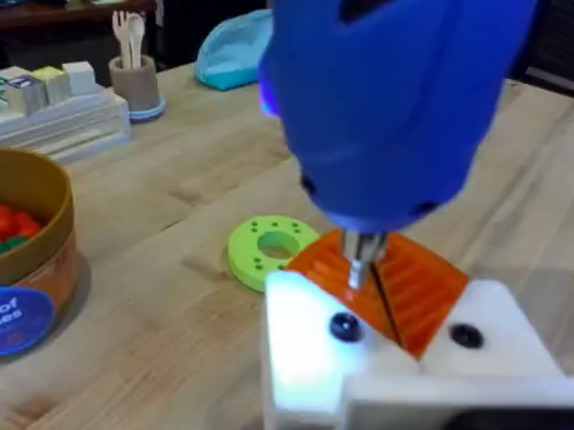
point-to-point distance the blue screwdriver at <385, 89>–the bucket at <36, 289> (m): 0.266
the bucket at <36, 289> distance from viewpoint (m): 0.279
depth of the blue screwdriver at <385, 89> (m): 0.098
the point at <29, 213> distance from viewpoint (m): 0.354
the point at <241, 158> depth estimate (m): 0.550
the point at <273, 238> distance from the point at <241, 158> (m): 0.164
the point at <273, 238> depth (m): 0.420
